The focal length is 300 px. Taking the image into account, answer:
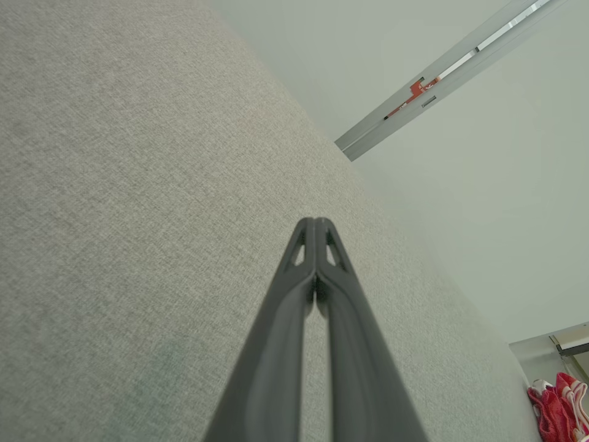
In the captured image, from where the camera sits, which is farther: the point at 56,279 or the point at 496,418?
the point at 496,418

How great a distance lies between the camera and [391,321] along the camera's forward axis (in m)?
0.29

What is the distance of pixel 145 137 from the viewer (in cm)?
19.8

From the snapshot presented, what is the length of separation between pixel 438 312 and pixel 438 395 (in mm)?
115

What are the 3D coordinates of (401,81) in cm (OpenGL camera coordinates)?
(24.3, 31.6, -65.5)

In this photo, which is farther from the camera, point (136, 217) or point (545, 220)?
point (545, 220)

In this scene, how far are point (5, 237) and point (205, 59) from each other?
0.780 feet

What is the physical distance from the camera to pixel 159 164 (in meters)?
0.20

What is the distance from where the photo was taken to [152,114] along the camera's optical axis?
0.692 ft

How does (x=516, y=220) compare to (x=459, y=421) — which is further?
(x=516, y=220)

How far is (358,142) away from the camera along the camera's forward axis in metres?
0.76

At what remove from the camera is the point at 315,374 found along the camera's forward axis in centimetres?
20.4

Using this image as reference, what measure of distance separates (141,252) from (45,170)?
0.06 meters

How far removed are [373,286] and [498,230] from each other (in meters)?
0.71

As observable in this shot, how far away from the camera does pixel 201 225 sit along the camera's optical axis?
196 mm

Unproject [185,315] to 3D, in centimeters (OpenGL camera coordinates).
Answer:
(-5.9, -5.2, -16.6)

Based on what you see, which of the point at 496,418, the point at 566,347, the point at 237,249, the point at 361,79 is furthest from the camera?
the point at 566,347

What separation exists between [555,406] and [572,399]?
3.4 cm

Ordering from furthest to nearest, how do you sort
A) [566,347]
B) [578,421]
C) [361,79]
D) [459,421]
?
[566,347]
[361,79]
[578,421]
[459,421]

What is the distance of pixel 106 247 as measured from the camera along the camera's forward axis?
0.15 m

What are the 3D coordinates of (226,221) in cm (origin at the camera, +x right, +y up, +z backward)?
(-4.7, 0.0, -21.1)

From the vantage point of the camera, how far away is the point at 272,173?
273 millimetres

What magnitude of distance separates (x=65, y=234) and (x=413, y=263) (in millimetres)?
381
